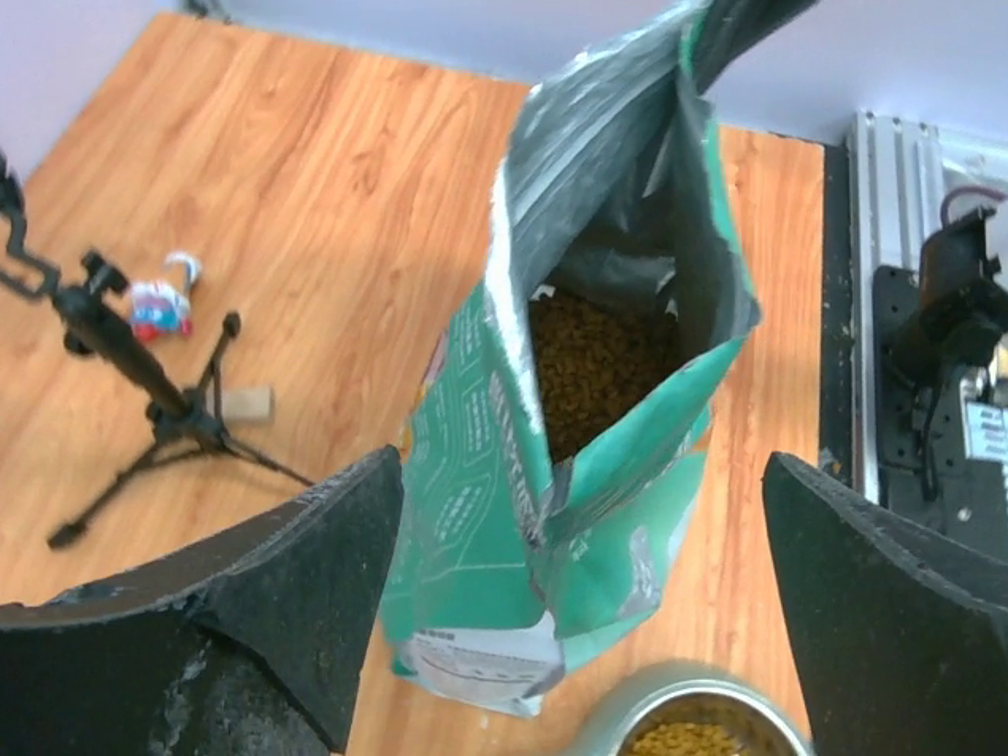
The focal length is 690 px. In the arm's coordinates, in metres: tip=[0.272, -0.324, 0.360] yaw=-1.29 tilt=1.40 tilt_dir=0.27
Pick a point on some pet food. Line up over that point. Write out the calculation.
Pet food: pixel (594, 367)
Spot straight below the gripper: (568, 560)
Offset right in the picture: about 0.014 m
Offset up in the picture: about 0.121 m
Picture right, in the arm's axes = (cos(yaw), sin(yaw)) = (cos(-1.29), sin(-1.29)) = (0.277, -0.961)
Picture up, in the arm's axes = (-sin(yaw), cos(yaw)) = (0.961, 0.277)
Move = offset right * picture right + offset up * picture up = 0.014 * (0.277, -0.961) + 0.121 * (0.961, 0.277) = (0.120, 0.020) m
New position = tip + move = (0.272, -0.324) + (0.120, 0.020) = (0.392, -0.304) m
Length of the move = sqrt(0.120^2 + 0.020^2) = 0.122 m
Lined up before moving (within 0.02 m)? 0.122 >= 0.02, so no
